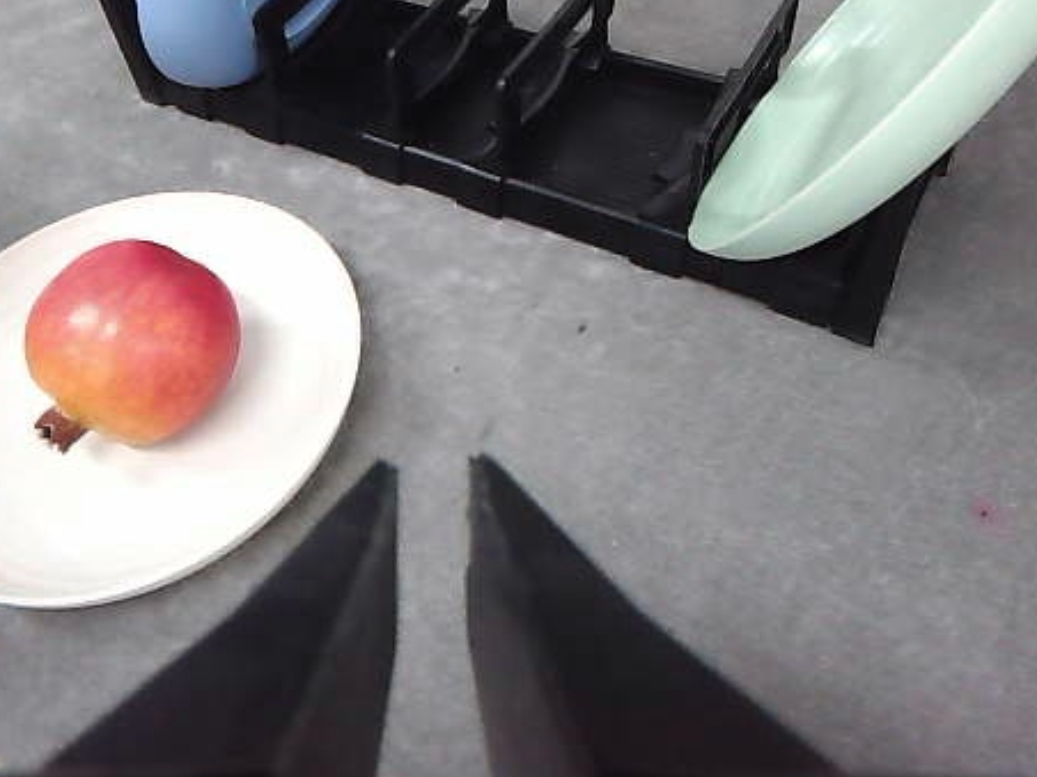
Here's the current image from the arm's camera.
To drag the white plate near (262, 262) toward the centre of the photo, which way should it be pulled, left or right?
right
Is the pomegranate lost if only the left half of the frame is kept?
no
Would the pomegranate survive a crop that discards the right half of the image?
yes
